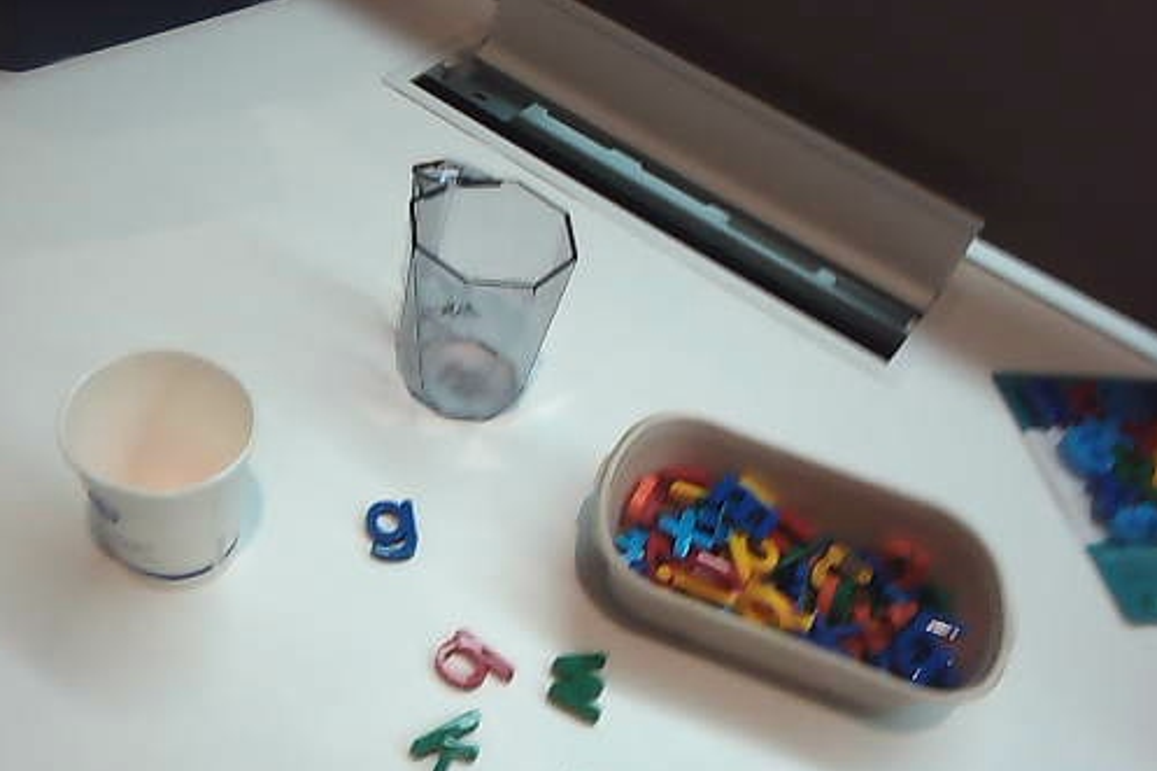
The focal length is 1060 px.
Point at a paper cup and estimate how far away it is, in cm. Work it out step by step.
Position in the image: (157, 425)
Opposite edges: (155, 352), (155, 576)
Apparent size = 576 - 352 = 224 px
Real size ≈ 9.5 cm
Distance = focal length · real size / apparent size = 1060 · 9.5 / 224 = 45.0 cm
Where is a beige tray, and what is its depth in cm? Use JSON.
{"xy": [843, 506], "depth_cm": 51.3}
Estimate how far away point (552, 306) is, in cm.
49.8
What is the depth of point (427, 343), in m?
0.509
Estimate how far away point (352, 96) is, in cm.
70.8
